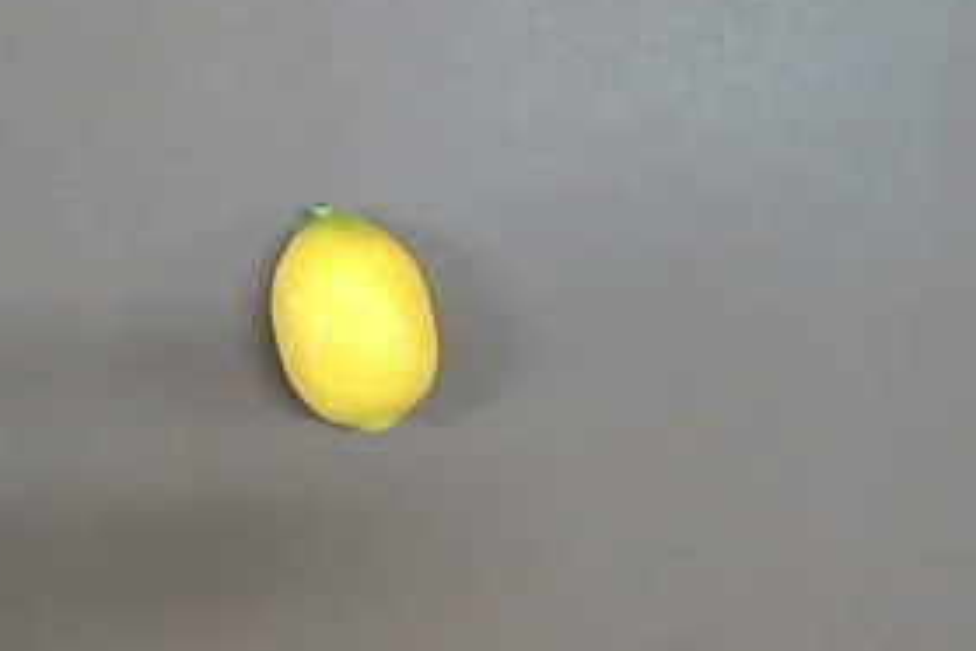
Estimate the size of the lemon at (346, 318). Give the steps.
Physical size ≈ 8.2 cm
Edge pixels: (281, 253), (424, 396)
Size in pixels = √((424 − 281)² + (396 − 253)²) = 202 px
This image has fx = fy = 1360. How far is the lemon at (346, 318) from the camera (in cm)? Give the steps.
Depth = focal length × physical size / size in pixels = 1360 × 8.2 / 202 = 55.2 cm
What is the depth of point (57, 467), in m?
0.591
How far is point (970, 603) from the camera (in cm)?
58.7
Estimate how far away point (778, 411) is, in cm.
58.2
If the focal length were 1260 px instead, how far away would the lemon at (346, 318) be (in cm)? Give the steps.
Depth = focal length × physical size / size in pixels = 1260 × 8.2 / 202 = 51.1 cm
